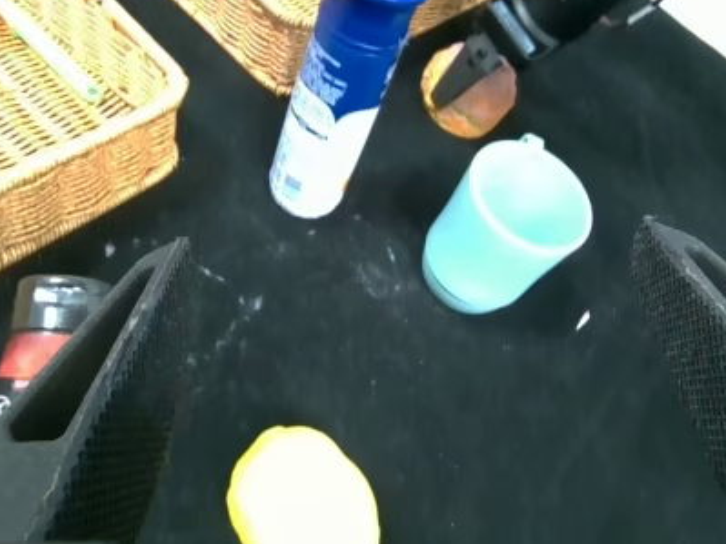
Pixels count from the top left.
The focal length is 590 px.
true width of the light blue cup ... 2.7 in.
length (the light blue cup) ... 4.5 in.
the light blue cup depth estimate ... 13.3 in.
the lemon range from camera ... 10.0 in.
